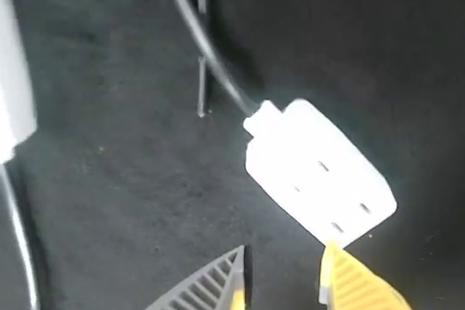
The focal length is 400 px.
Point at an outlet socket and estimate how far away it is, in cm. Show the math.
Pixel: (317, 176)
Opposite edges: (256, 111), (368, 231)
Size in the image = sqrt((368 - 256)**2 + (231 - 111)**2) = 164 px
True size ~ 5.9 cm
Depth = focal length * true size / size in the image = 400 * 5.9 / 164 = 14.4 cm
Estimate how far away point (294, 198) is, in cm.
14.0
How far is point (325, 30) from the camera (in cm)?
12.7
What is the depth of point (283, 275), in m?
0.177
